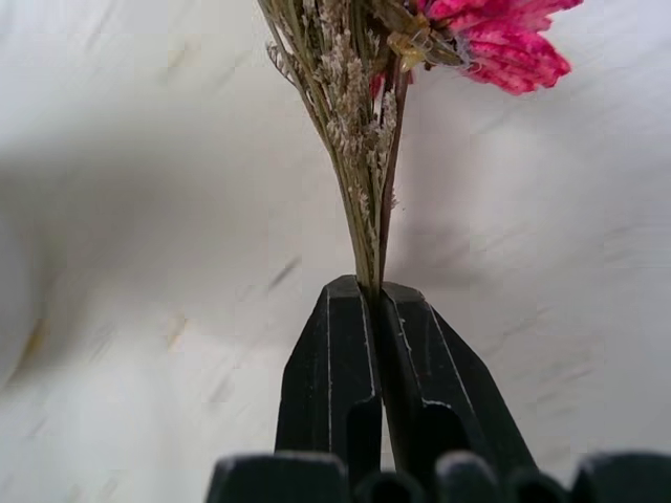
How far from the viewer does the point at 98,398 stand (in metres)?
0.128

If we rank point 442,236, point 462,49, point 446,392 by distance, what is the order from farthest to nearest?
point 442,236 → point 462,49 → point 446,392

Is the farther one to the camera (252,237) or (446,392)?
(252,237)

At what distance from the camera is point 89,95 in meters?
0.138

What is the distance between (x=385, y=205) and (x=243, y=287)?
6.0 cm

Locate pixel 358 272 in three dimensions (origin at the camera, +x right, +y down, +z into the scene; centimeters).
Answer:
(0.6, 0.5, 8.9)

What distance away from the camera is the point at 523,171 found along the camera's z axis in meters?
0.120

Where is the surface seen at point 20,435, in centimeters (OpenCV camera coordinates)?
(-9.7, 5.7, 12.7)

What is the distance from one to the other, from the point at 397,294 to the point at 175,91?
0.104m

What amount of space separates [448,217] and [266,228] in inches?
2.14

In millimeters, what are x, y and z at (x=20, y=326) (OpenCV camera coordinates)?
(-100, 24, 131)

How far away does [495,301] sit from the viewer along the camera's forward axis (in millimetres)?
120

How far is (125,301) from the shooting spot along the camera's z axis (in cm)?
13.1

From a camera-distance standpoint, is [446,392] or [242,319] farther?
[242,319]

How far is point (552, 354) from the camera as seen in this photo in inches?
4.72

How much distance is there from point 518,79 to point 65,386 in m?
0.155

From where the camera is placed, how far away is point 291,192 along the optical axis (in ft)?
0.419

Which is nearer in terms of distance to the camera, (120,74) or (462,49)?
(462,49)

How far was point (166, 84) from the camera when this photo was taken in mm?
137

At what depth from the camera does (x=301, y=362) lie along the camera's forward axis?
0.223ft

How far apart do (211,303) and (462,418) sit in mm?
90

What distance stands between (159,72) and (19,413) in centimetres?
11.8

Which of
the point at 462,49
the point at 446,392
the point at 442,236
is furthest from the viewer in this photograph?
the point at 442,236
